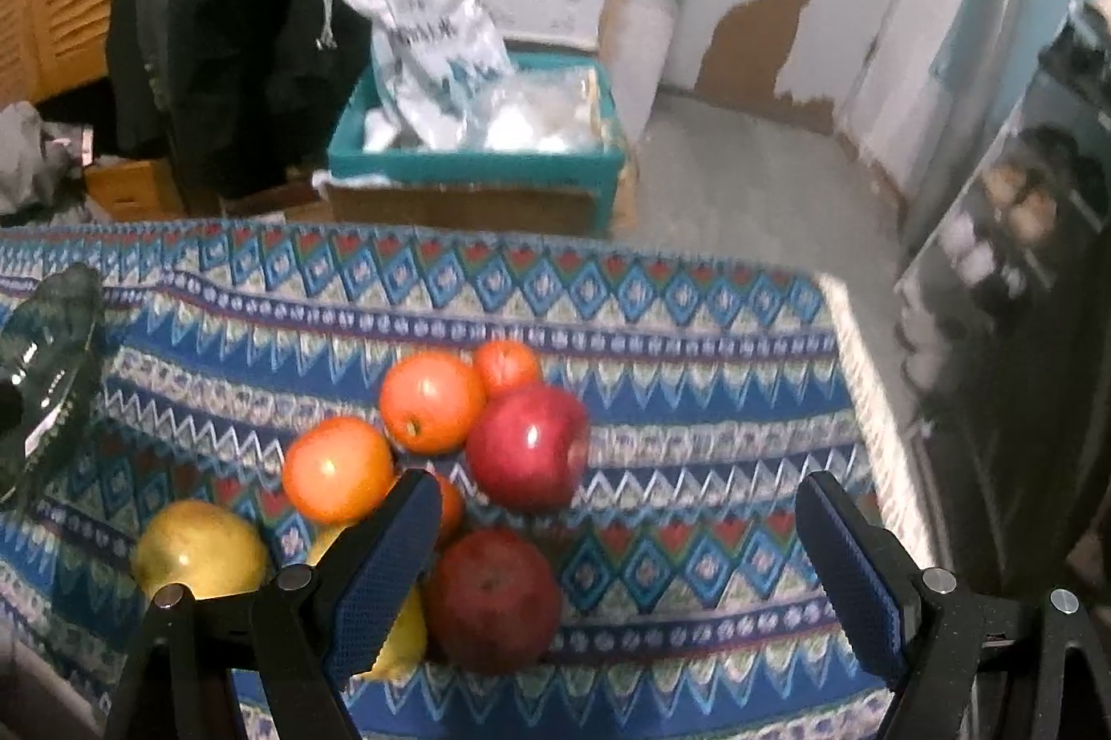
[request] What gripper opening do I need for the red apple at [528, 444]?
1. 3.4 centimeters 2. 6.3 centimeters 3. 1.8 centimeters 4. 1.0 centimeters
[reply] 2.
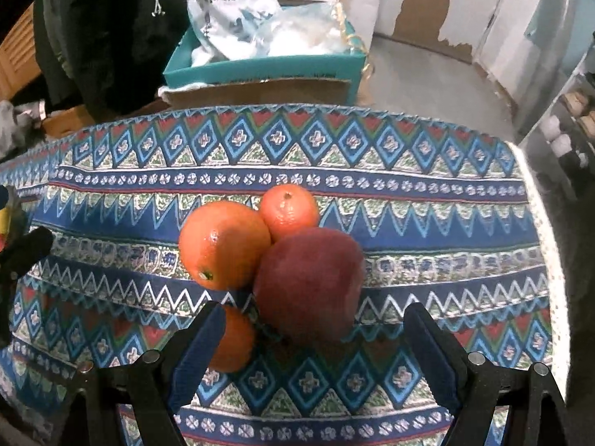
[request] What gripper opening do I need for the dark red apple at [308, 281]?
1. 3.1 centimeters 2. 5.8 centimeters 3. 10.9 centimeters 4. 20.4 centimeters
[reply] 2.
